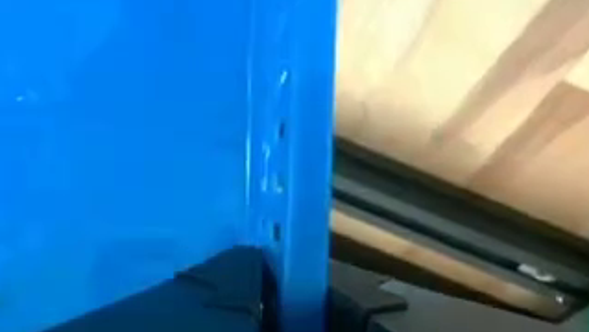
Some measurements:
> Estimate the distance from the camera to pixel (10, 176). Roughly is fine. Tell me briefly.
Estimated at 160 mm.
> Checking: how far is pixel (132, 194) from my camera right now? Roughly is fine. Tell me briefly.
The camera is 160 mm from pixel (132, 194).
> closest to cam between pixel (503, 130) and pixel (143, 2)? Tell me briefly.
Pixel (143, 2), by the look of it.
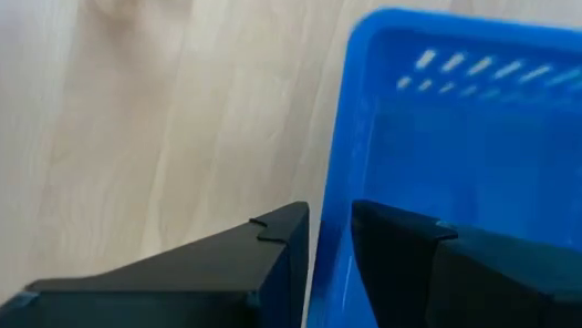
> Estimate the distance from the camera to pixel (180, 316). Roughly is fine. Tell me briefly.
Estimated at 36 mm.
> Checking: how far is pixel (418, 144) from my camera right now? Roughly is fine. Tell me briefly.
The camera is 146 mm from pixel (418, 144).
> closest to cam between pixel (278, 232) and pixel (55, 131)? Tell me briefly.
Pixel (278, 232), by the look of it.
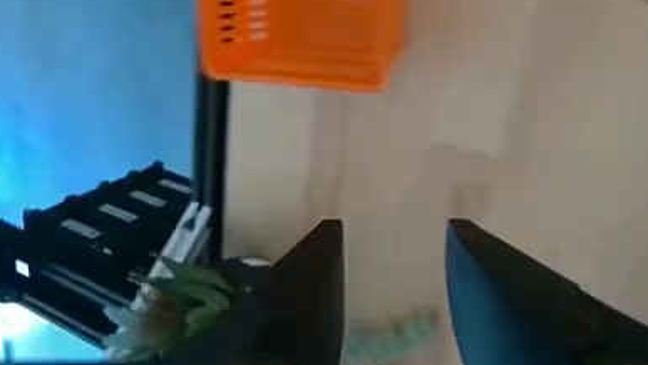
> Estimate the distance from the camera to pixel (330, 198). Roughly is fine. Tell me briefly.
Estimated at 373 mm.
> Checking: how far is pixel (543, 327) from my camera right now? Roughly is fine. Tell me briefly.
The camera is 63 mm from pixel (543, 327).
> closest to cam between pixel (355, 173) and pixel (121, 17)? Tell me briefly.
Pixel (355, 173), by the look of it.
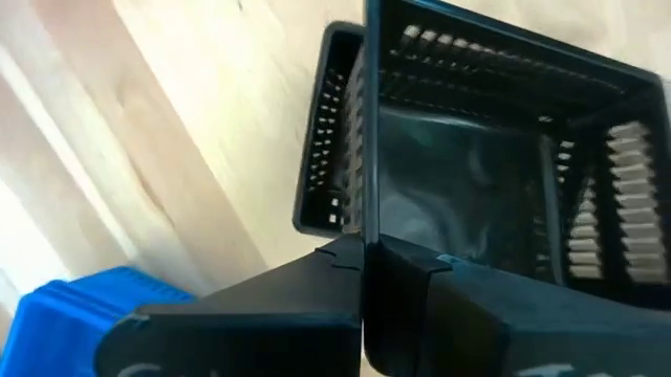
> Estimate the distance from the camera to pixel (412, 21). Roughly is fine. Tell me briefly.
Estimated at 145 mm.
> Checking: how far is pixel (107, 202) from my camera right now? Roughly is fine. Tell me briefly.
The camera is 252 mm from pixel (107, 202).
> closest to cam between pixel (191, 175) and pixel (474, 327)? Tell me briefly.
Pixel (474, 327), by the look of it.
